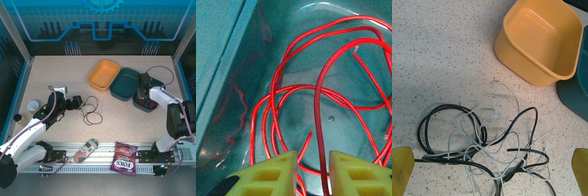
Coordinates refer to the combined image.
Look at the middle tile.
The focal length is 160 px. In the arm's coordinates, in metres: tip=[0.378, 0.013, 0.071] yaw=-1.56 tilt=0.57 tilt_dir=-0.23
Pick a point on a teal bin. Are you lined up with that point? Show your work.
Teal bin: at (351, 130)
Going straight down, the gripper lands at: (304, 143)
Error right in the image ≈ 0.046 m
Error up in the image ≈ 0.010 m
Image right, in the arm's axes = (cos(yaw), sin(yaw)) = (cos(-1.56), sin(-1.56)) = (0.011, -1.000)
Image up, in the arm's axes = (-sin(yaw), cos(yaw)) = (1.000, 0.011)
Move = error right × image right + error up × image up = 0.046 × (0.011, -1.000) + 0.010 × (1.000, 0.011) = (0.011, -0.046) m
Target = tip + move = (0.378, 0.013) + (0.011, -0.046) = (0.389, -0.033) m
Length of the move = √(0.011² + (-0.046)²) = 0.047 m
Lined up (within 0.02 m)? 0.047 ≥ 0.02, so no
